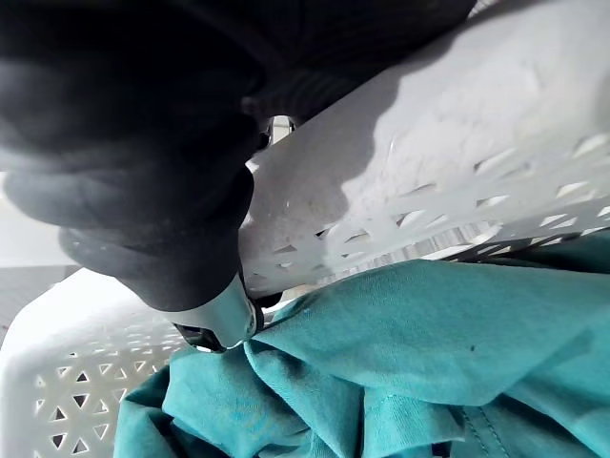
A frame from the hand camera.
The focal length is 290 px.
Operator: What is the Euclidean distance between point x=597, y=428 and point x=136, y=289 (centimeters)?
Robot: 13.7 centimetres
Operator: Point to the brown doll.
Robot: I can't find the brown doll in this picture.
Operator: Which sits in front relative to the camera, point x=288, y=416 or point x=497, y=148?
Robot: point x=497, y=148
